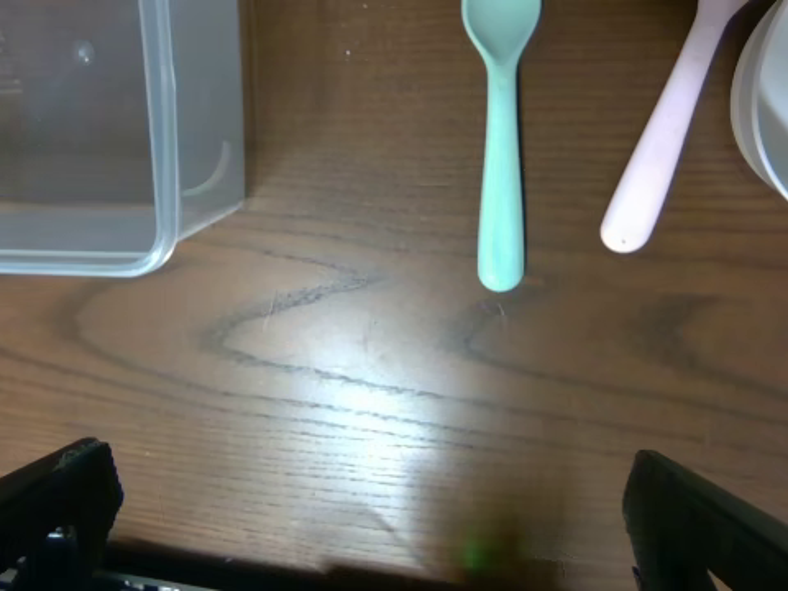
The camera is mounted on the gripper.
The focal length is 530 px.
Q1. What vertical correction in the tool frame aligns the tool tip with the pink spoon?
A1. Up by 0.5in.

Q2. Teleop check — nudging the hand 10in forward, would it still be short of the pink spoon? Return a boolean.
A2. False

Q3. what's the side-to-side gap from the fingers to the pink spoon
A3. Right by 4.8in.

